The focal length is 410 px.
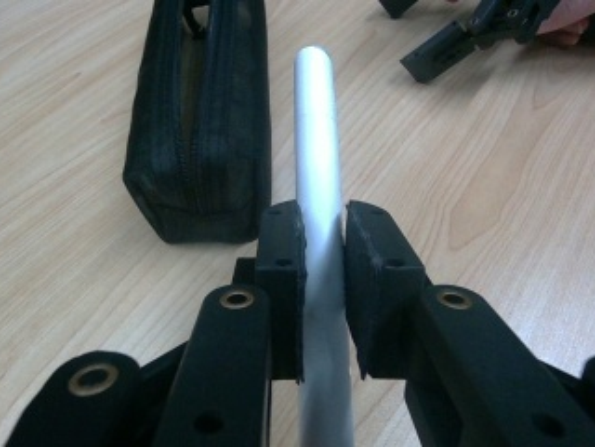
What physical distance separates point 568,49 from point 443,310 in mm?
316

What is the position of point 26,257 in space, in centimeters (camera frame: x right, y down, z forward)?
(-14.2, 1.8, 20.6)

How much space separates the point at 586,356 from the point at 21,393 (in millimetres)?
244

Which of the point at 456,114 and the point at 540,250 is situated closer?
the point at 540,250

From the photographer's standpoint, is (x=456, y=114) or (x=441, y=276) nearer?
(x=441, y=276)

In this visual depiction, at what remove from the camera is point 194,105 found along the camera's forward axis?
17.3cm

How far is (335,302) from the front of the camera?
9.8 cm

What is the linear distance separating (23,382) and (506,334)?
0.195 meters

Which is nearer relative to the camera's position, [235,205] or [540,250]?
[235,205]

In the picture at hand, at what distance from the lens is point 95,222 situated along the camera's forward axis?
0.717 feet

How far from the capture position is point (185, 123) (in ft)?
0.550

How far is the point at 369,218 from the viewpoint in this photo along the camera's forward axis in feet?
0.315

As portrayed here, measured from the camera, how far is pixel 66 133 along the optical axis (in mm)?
258

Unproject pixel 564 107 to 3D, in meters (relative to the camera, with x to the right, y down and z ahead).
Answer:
(0.171, -0.075, 0.263)

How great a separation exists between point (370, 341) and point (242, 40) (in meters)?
0.173

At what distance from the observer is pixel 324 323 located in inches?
3.76

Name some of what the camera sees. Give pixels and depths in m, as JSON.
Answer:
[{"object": "ribbed black zip pouch", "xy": [201, 112], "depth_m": 0.168}, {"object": "smooth silver tube", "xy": [317, 159], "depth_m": 0.111}]

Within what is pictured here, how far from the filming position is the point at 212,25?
20.0 centimetres
